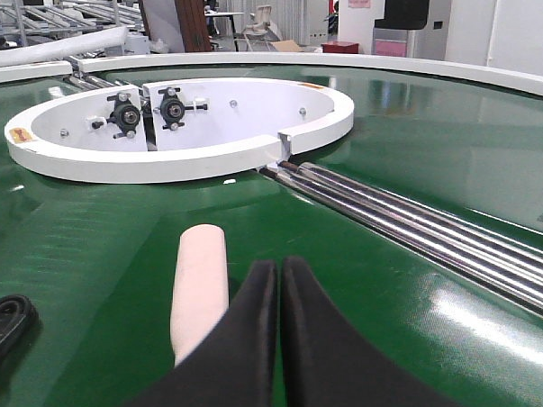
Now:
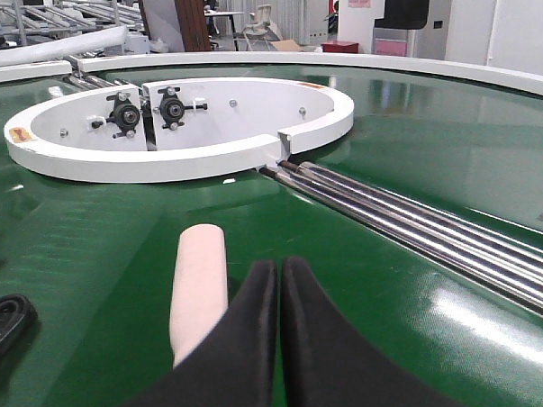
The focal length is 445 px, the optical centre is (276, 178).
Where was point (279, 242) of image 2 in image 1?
[279, 243]
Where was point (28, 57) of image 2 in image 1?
[28, 57]
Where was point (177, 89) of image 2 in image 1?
[178, 89]
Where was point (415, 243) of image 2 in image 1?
[415, 243]
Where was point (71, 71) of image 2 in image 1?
[71, 71]
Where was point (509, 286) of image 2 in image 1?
[508, 287]
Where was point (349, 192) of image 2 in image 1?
[349, 192]
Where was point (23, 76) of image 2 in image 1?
[24, 76]
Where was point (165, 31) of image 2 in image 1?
[165, 32]
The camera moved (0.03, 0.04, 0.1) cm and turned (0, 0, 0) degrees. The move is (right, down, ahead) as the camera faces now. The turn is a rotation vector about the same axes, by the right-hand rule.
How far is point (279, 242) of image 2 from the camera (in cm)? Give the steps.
In image 1: (279, 243)
Lens distortion: small
Corrected for the turn = (279, 243) rotated by (0, 0, 0) degrees = (279, 243)
Disparity in y = 243 − 242 = 1 px, too small to triangulate
Depth ≈ 47.0 cm
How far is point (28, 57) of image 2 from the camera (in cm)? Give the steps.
In image 1: (28, 57)
Lens distortion: small
Corrected for the turn = (28, 57) rotated by (0, 0, 0) degrees = (28, 57)
Disparity in x = 28 − 28 = 0 px, too small to triangulate
Depth ≈ 173.9 cm
